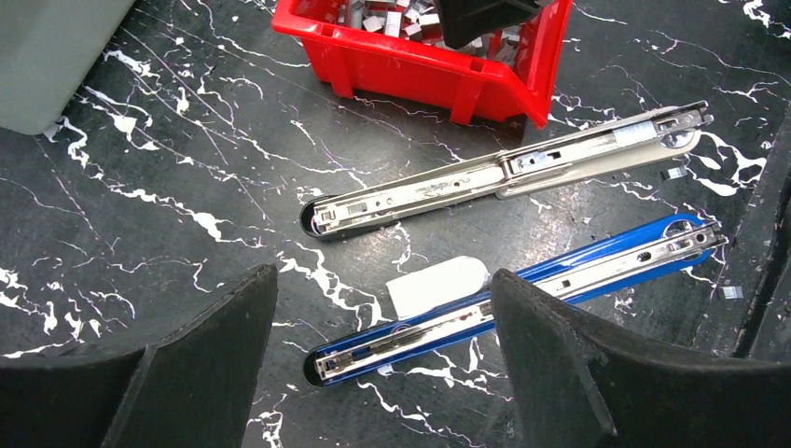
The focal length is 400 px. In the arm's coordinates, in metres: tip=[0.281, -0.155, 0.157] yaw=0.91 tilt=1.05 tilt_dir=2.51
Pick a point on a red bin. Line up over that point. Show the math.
Red bin: at (361, 60)
Where the gripper would land: (391, 285)
Gap right in the image ~ -0.019 m
Gap up in the image ~ 0.141 m
Image right, in the arm's axes = (cos(yaw), sin(yaw)) = (cos(0.91), sin(0.91)) = (0.614, 0.790)
Image up, in the arm's axes = (-sin(yaw), cos(yaw)) = (-0.790, 0.614)
Move = gap right * image right + gap up * image up = -0.019 * (0.614, 0.790) + 0.141 * (-0.790, 0.614) = (-0.123, 0.072) m
Goal = tip + move = (0.281, -0.155) + (-0.123, 0.072) = (0.158, -0.083) m
Length of the move = sqrt((-0.123)**2 + 0.072**2) = 0.143 m
Lined up already (within 0.02 m)? 0.143 >= 0.02, so no
